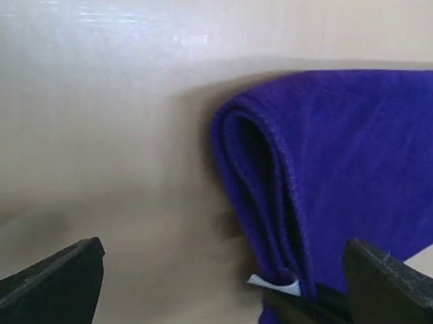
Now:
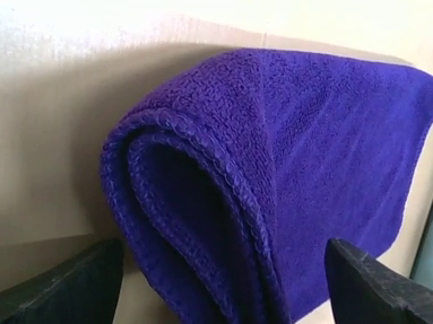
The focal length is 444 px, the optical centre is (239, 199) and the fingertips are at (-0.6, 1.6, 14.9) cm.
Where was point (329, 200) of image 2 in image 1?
[391, 181]
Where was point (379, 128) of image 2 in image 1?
out of view
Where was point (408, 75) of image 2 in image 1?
out of view
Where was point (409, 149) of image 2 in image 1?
out of view
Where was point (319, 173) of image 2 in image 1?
[379, 159]
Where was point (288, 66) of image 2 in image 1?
[343, 79]
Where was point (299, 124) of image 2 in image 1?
[357, 122]
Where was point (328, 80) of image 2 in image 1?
[379, 87]
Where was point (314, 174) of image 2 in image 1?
[375, 160]
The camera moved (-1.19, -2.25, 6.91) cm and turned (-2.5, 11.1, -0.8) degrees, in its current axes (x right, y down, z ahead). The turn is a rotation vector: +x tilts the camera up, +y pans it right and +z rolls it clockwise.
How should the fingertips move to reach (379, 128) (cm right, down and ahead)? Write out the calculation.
Same point in image 1: out of view, so can't triangulate
Depth ~ 26.5 cm
Right of the camera = (x - centre x) * depth / focal length = (379 - 239) * 26.5 / 444 = 8.4 cm
Down from the camera = (y - centre y) * depth / focal length = (128 - 199) * 26.5 / 444 = -4.2 cm
From the fingertips = (right, down, depth) - fingertips = (8.4, -4.2, 26.5) - (-0.6, 1.6, 14.9) = (9.0, -5.8, 11.6) cm
Is that point where the fingertips would close? no
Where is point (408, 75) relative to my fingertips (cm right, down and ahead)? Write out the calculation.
Same point in image 1: out of view, so can't triangulate
Depth ~ 27.7 cm
Right of the camera ~ 10.7 cm
Down from the camera ~ -7.8 cm
From the fingertips = (right, down, depth) - fingertips = (10.7, -7.8, 27.7) - (-0.6, 1.6, 14.9) = (11.3, -9.4, 12.8) cm
Is that point where the fingertips would close? no
